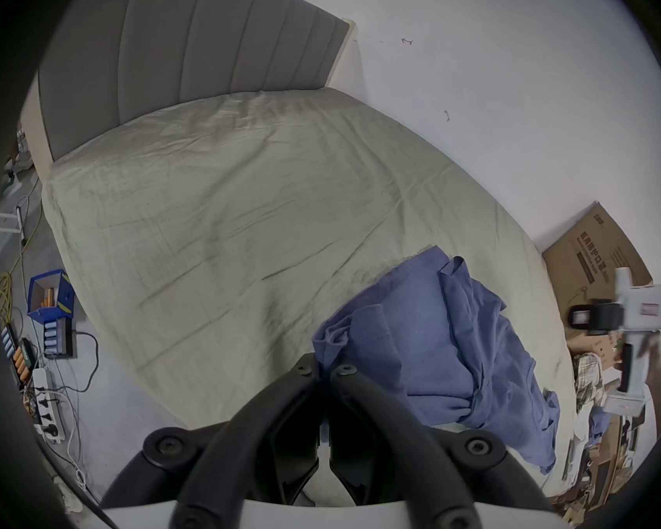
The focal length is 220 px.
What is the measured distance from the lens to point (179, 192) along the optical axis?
0.224m

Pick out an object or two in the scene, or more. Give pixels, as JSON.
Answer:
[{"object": "headboard", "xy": [193, 40]}]

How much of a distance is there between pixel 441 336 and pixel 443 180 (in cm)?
53.2

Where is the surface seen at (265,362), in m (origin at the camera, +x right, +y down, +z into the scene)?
(-0.054, 0.083, 0.169)

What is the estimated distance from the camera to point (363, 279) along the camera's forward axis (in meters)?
0.260

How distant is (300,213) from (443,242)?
0.276 metres

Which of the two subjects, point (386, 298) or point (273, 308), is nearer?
point (273, 308)

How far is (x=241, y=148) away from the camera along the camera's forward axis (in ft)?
1.035

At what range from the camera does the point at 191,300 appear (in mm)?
170

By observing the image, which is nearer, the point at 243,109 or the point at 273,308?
the point at 273,308

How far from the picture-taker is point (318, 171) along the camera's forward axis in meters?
0.351

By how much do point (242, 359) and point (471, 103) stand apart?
3.832 ft

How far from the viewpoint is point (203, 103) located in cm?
37.2

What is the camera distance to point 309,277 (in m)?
0.233

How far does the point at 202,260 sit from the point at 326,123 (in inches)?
19.35

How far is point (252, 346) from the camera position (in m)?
0.172

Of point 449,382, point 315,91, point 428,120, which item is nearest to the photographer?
point 449,382

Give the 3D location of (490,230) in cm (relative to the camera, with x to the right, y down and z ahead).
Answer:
(49.1, -10.1, 55.8)
